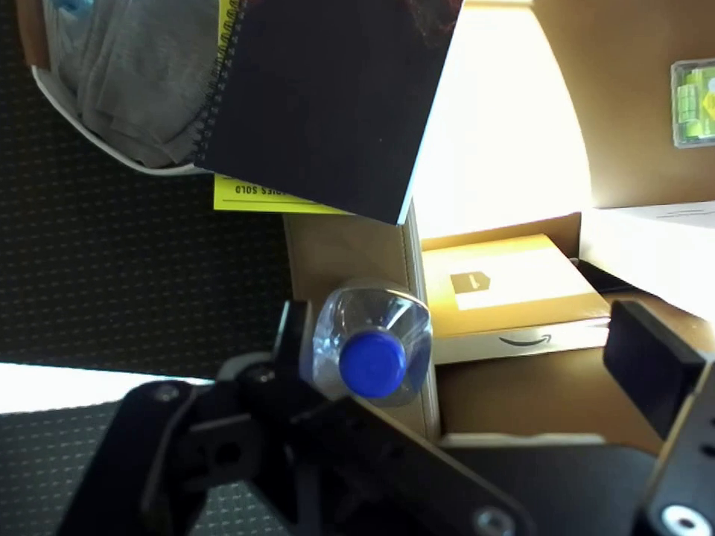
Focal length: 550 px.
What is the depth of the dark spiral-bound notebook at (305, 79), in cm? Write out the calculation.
Real size: about 15.2 cm
Opposite edges: (219, 57), (429, 112)
Size in the image = sqrt((429 - 219)^2 + (112 - 57)^2) = 217 px
Depth = focal length * real size / size in the image = 550 * 15.2 / 217 = 38.5 cm
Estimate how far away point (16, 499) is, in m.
1.109
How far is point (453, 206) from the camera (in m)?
0.677
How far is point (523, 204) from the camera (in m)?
0.665
